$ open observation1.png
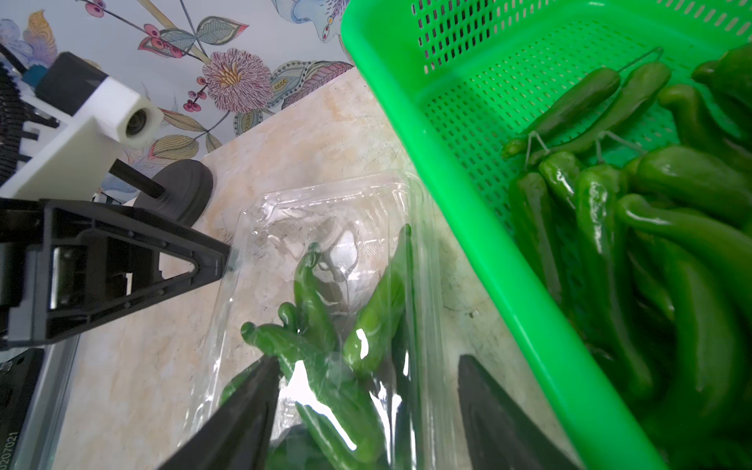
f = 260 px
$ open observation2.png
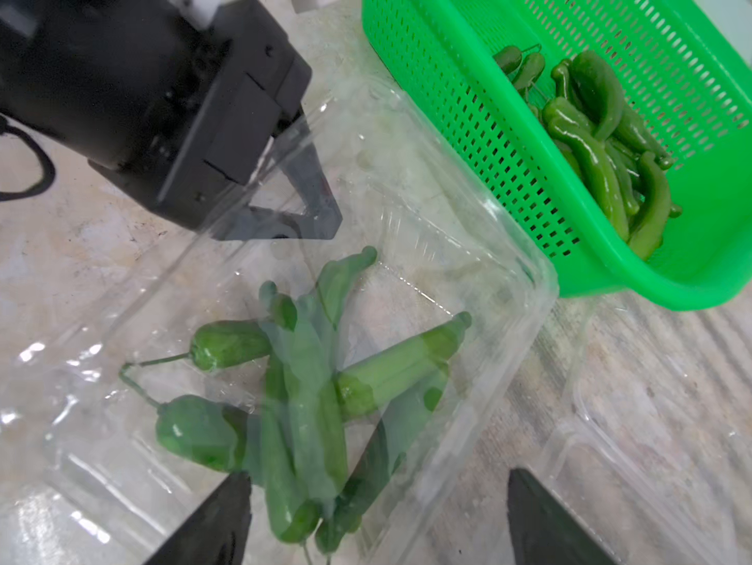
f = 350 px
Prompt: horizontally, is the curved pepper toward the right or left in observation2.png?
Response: Right

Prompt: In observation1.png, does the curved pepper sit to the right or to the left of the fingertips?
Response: Right

